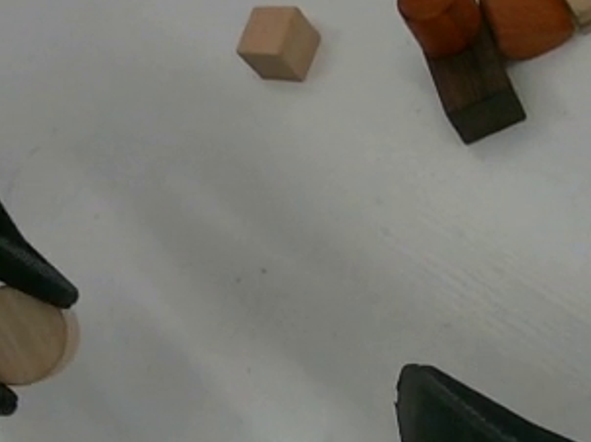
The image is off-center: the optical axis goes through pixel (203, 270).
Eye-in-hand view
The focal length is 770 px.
- How is the orange-brown wedge positioned relative to the camera? Give its x, y, z in mm, where the axes are x right, y up, z backward.
= (141, 110, -334)
- how far is the orange cylinder from the camera along each axis (x right, y up, z backward)? give three numbers in mm.
= (98, 111, -319)
